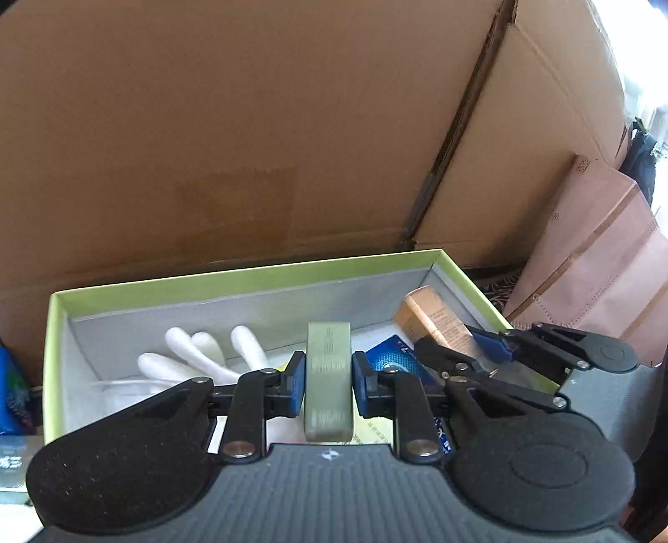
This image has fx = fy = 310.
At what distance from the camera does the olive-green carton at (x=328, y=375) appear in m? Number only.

0.127

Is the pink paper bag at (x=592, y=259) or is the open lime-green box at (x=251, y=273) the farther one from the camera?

pink paper bag

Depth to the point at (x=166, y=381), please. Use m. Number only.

0.158

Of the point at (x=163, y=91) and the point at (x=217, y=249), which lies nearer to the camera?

point at (x=163, y=91)

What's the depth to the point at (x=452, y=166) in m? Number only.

0.227

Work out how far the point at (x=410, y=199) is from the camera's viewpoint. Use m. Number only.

0.240

